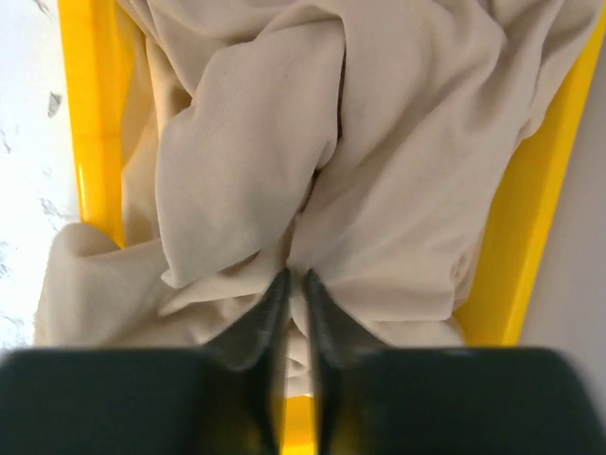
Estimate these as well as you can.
Operator: The tan cloth at (346, 137) is the goal: which vertical direction on screen gets the yellow bin at (96, 28) there?
Robot: down
Operator: Does the gripper undershoot the tan cloth at (346, 137) with its fingertips when it advances 0.085 m in its pointing direction? Yes or no?
Robot: no
Operator: in this photo, which way does the yellow bin at (96, 28) have to slide to end up at the tan cloth at (346, 137): right or left?
Robot: right
